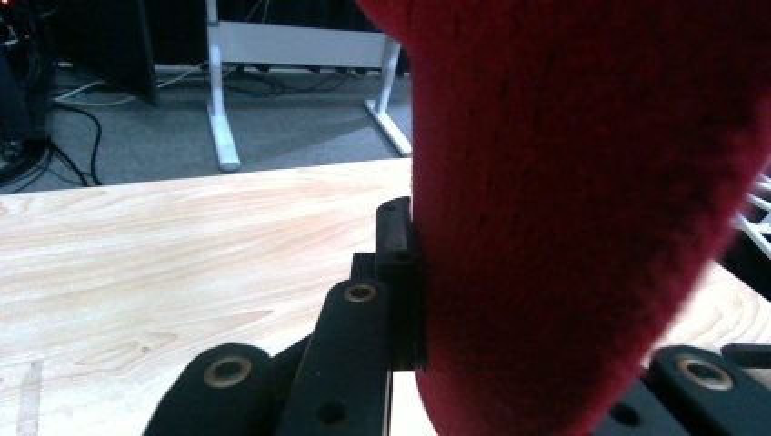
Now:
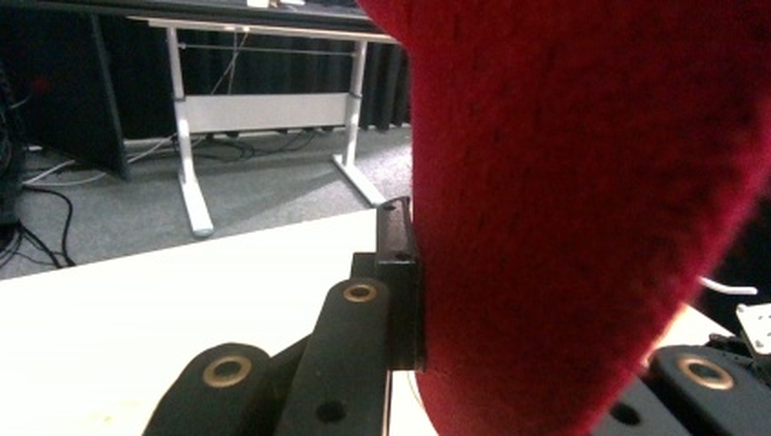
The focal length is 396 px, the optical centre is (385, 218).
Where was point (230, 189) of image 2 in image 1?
[258, 126]
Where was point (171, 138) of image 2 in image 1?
[201, 67]
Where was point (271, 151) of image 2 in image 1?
[302, 90]
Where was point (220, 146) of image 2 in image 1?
[250, 79]
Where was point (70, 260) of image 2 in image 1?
[98, 182]
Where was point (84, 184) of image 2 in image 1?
[113, 106]
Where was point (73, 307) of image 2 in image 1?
[107, 228]
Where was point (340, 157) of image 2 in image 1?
[373, 103]
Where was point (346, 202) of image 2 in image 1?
[376, 150]
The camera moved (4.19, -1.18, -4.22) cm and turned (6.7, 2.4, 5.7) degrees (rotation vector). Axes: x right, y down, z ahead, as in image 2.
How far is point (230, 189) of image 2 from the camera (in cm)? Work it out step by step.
Same point in image 1: (258, 126)
Lens distortion: small
With the camera's turn undone = (258, 126) rotated by (-6.7, -2.4, -5.7) degrees = (236, 186)
Disparity in x = 236 - 230 = 6 px, too small to triangulate
Depth by eye ≈ 168.4 cm
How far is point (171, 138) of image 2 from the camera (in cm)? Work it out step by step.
Same point in image 1: (201, 67)
Lens distortion: small
With the camera's turn undone = (201, 67) rotated by (-6.7, -2.4, -5.7) degrees = (175, 135)
Disparity in x = 175 - 171 = 4 px, too small to triangulate
Depth by eye ≈ 188.0 cm
